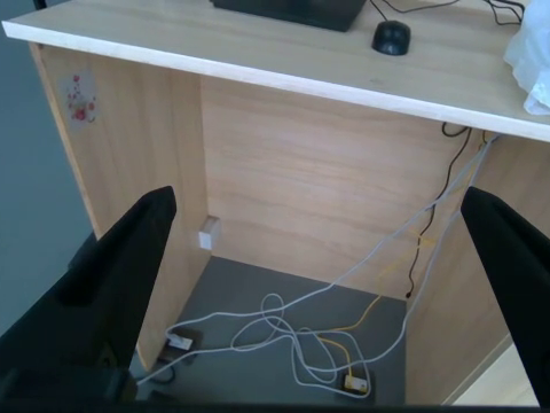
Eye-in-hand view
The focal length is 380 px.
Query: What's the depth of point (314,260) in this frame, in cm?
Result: Maybe 123.8 cm.
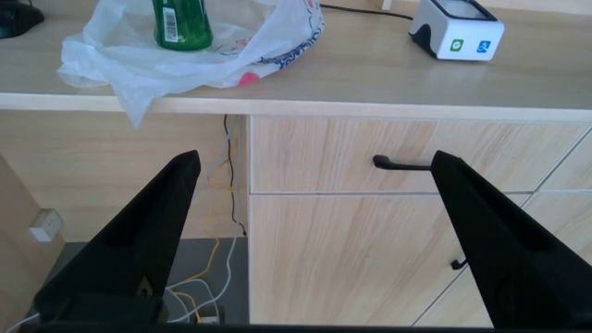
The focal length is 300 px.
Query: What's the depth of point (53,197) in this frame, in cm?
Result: Maybe 98.5 cm.
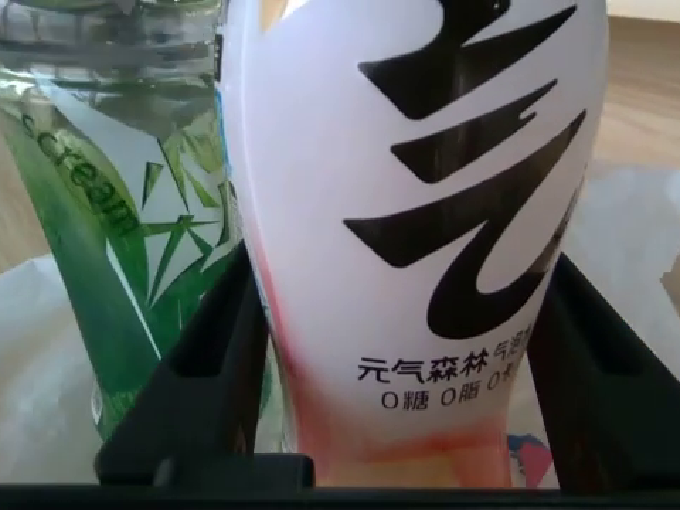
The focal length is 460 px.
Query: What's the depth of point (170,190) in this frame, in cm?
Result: Maybe 11.5 cm.
